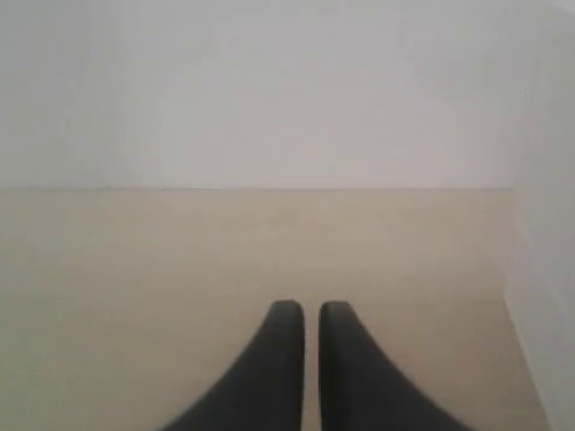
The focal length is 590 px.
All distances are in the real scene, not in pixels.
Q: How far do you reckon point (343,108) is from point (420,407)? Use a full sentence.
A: Measured point to point, point (343,108) and point (420,407) are 23.7 inches apart.
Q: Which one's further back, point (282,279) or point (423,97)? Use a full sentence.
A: Out of point (282,279) and point (423,97), the one further from the camera is point (423,97).
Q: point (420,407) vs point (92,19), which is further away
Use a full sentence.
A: From the camera's viewpoint, the farther of point (420,407) and point (92,19) is point (92,19).
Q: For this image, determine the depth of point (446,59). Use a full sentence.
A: Point (446,59) has a depth from the camera of 24.4 inches.
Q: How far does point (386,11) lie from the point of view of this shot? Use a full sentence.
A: The camera is separated from point (386,11) by 23.8 inches.
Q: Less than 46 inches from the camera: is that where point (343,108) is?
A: Yep.
